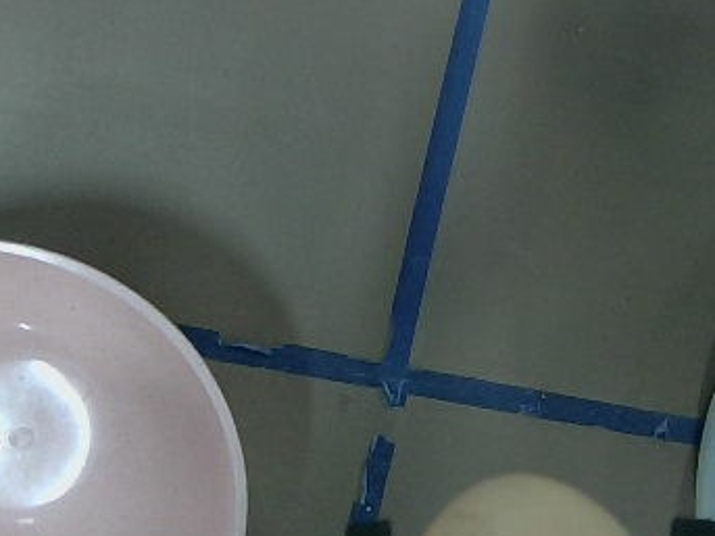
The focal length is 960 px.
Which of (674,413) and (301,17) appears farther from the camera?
(674,413)

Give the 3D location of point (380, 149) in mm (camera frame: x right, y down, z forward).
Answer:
(8, -41, 336)

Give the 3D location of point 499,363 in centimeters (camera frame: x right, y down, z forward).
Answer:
(5.2, 3.5, 35.0)

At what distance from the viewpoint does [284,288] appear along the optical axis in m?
0.340

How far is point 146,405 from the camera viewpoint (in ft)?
1.059

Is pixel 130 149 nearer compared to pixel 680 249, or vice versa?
pixel 130 149

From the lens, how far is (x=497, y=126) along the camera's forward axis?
0.339 metres

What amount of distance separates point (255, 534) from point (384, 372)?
73 mm

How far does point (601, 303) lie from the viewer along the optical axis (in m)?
0.350

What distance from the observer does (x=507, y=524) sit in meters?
0.147

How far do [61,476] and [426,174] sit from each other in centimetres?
15.8

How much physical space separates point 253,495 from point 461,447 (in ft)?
0.248

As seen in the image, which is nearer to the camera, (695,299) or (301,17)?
(301,17)

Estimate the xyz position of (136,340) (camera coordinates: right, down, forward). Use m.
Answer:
(-0.067, 0.022, 0.306)

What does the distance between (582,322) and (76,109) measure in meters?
0.191

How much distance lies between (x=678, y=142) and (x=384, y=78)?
111mm

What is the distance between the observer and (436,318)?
346 mm

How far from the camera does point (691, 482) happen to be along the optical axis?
36.3cm

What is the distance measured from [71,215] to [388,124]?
11.0 centimetres

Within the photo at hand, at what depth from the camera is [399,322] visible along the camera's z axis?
34.5cm

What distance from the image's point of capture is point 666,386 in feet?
1.170
